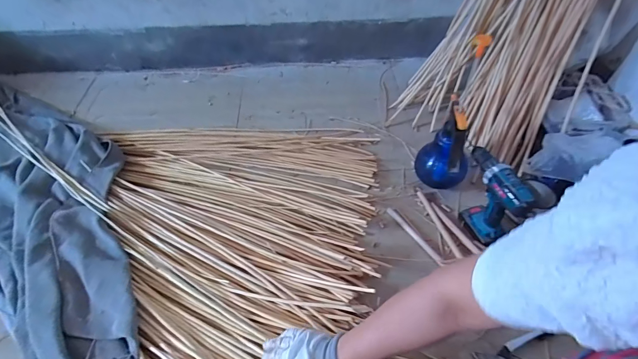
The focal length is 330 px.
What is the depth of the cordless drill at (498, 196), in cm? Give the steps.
Opposite edges: (473, 147), (531, 212)
Physical size ≈ 22.0 cm
Size in the image = √((531 − 473)² + (212 − 147)²) = 87 px
Distance = focal length × physical size / size in the image = 330 × 22.0 / 87 = 83.4 cm
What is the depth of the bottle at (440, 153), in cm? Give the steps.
Opposite edges: (464, 111), (422, 182)
Physical size ≈ 22.2 cm
Size in the image = √((464 − 422)² + (182 − 111)²) = 82 px
Distance = focal length × physical size / size in the image = 330 × 22.2 / 82 = 89.3 cm
